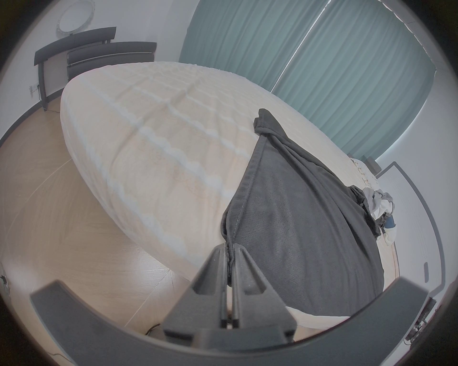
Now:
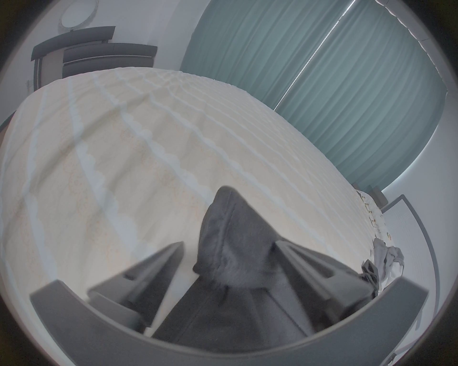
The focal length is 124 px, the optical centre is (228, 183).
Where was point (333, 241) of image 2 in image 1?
[319, 159]
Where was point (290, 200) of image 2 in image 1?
[287, 132]
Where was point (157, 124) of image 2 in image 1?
[216, 95]
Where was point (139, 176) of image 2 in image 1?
[225, 110]
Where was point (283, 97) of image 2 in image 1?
[277, 81]
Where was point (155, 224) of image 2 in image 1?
[238, 121]
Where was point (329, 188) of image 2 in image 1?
[317, 141]
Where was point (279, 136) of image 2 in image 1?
[277, 108]
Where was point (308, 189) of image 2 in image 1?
[298, 134]
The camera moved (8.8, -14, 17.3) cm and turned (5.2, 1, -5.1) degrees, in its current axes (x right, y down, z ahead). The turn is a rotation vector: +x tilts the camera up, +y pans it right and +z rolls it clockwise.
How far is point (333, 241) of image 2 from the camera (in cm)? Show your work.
In image 1: (319, 159)
Lens distortion: too large to triangulate
Depth ≈ 18.9 cm
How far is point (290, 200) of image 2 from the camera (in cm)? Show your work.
In image 1: (287, 132)
Lens distortion: too large to triangulate
Depth ≈ 19.8 cm
